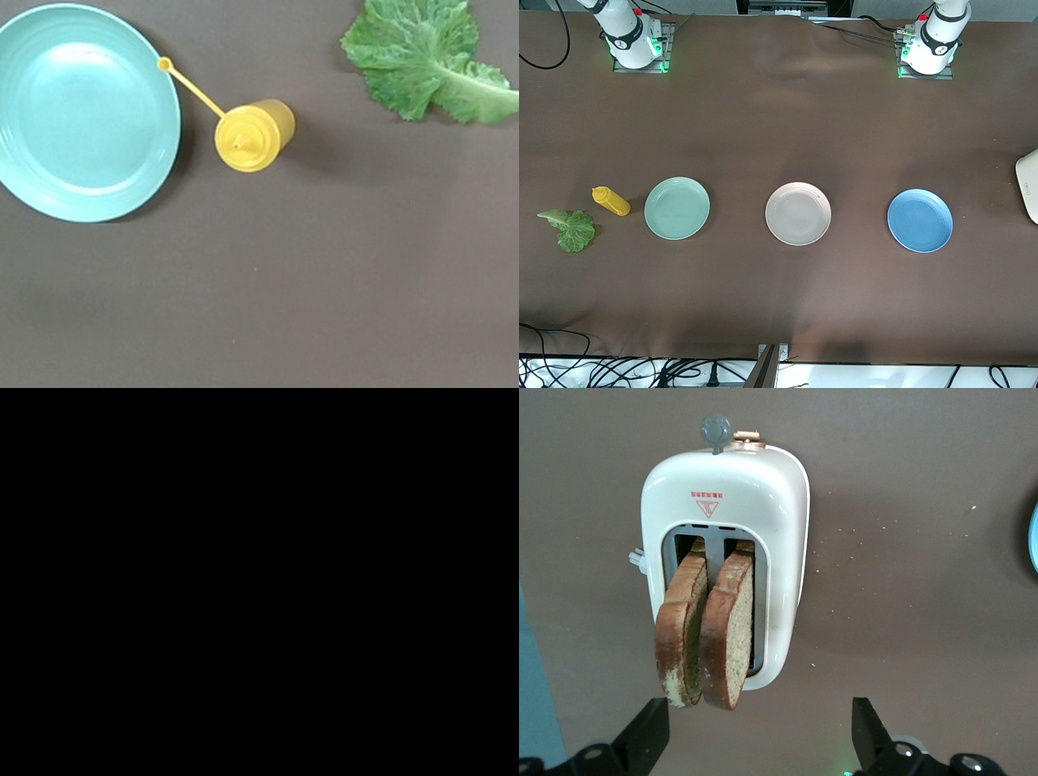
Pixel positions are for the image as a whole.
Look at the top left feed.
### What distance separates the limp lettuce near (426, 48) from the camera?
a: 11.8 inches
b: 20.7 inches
b

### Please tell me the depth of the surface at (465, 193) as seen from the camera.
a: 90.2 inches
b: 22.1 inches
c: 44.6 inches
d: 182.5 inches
b

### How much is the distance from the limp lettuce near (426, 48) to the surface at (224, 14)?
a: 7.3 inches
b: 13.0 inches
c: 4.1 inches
a

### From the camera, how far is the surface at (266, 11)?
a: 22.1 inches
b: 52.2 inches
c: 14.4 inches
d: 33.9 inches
a

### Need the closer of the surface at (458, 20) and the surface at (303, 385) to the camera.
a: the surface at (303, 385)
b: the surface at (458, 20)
b

